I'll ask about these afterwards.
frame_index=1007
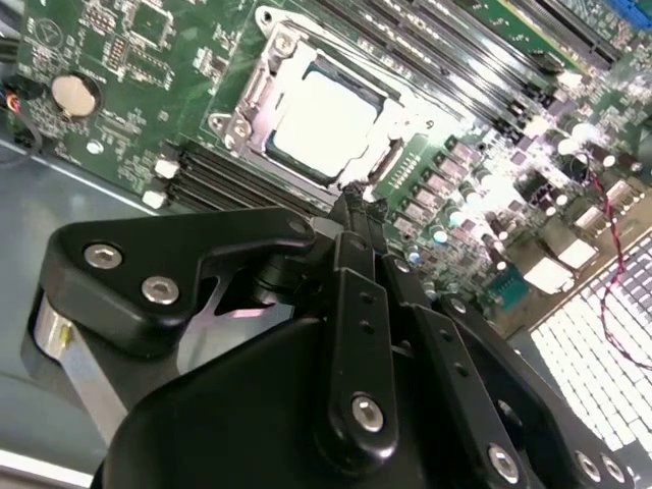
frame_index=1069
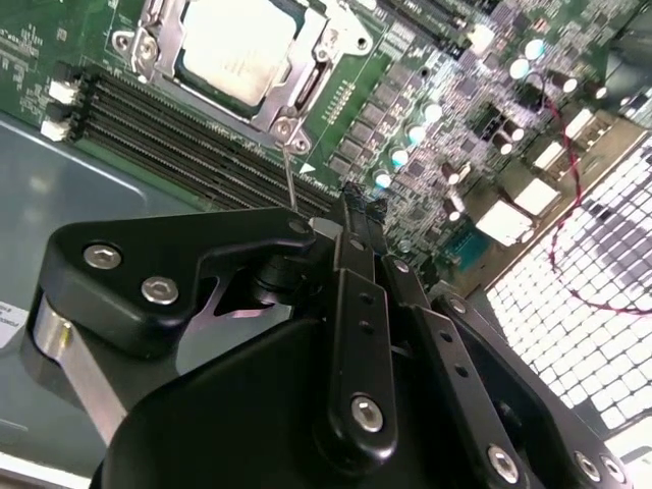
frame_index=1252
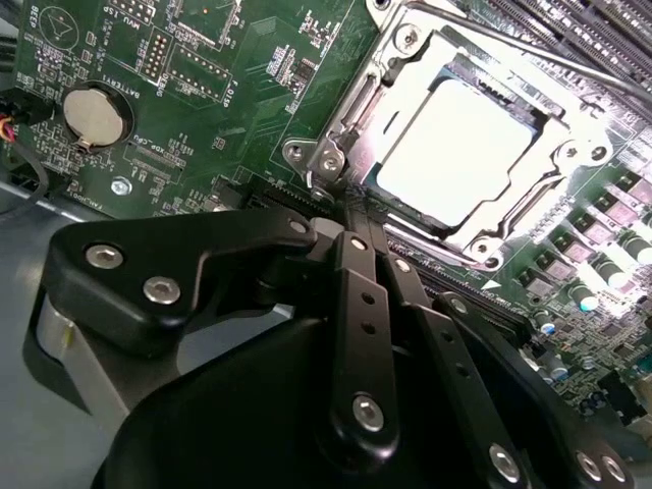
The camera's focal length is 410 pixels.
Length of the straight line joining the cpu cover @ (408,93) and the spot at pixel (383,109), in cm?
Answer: ~0.9 cm
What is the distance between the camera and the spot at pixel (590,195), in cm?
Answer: ~15.3 cm
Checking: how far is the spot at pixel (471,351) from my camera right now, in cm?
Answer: ~10.6 cm
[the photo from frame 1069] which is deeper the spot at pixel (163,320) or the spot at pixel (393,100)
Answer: the spot at pixel (393,100)
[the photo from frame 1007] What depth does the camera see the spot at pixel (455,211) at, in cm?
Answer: ~22.8 cm
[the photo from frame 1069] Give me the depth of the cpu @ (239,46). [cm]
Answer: ~17.6 cm
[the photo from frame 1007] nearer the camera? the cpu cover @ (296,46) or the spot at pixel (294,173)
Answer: the cpu cover @ (296,46)
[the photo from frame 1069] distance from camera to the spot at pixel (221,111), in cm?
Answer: ~19.6 cm
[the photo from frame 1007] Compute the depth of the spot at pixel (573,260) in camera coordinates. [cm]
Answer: ~21.9 cm
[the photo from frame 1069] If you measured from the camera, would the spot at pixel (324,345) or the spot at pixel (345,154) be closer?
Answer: the spot at pixel (324,345)
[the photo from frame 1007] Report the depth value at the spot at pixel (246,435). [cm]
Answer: ~5.8 cm
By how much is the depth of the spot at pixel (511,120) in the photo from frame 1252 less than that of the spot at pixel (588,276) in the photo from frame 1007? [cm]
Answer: 8.6 cm
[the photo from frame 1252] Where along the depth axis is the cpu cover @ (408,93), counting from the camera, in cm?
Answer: ~12.9 cm
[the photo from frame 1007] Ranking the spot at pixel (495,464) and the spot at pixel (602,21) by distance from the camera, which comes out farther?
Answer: the spot at pixel (602,21)
